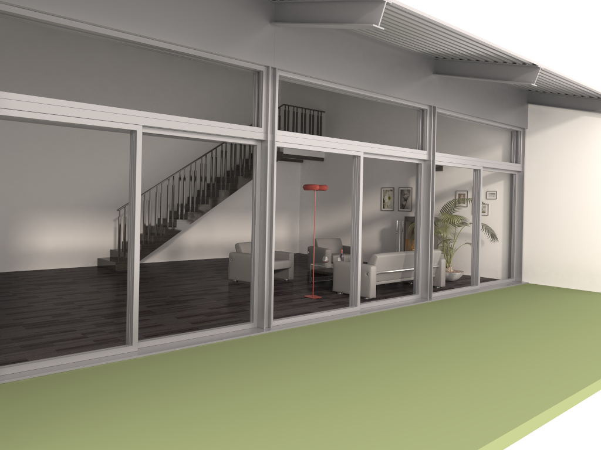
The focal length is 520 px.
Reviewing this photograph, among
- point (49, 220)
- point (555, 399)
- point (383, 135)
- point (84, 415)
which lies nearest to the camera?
point (84, 415)

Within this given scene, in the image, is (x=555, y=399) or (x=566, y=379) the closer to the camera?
(x=555, y=399)

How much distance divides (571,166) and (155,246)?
856 centimetres

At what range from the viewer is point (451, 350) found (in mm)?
5401

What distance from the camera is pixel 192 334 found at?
18.2 ft

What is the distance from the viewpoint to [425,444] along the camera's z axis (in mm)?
3258

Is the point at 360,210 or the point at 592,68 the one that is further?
the point at 592,68

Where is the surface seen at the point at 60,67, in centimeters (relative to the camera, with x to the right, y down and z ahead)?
(-547, -314, 1187)

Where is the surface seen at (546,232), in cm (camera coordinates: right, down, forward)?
(476, 54, 1007)

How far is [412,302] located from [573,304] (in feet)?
8.36

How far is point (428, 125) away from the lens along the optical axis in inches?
323

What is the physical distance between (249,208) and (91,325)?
8.30 meters

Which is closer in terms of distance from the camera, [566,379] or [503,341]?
[566,379]

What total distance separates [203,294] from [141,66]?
7355 mm

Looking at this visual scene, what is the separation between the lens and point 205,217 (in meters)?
13.3

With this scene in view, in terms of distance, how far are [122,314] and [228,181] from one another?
669cm

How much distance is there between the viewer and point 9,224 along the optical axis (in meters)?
10.3

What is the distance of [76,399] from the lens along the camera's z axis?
3.85 m

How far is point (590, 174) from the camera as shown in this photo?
31.1ft

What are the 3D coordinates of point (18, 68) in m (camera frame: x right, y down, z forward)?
(-6.12, -2.97, 11.29)

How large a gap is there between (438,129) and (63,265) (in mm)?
8766

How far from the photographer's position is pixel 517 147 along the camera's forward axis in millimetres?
10417

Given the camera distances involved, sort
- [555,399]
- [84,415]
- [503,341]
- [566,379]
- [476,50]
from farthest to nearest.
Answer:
[476,50] → [503,341] → [566,379] → [555,399] → [84,415]
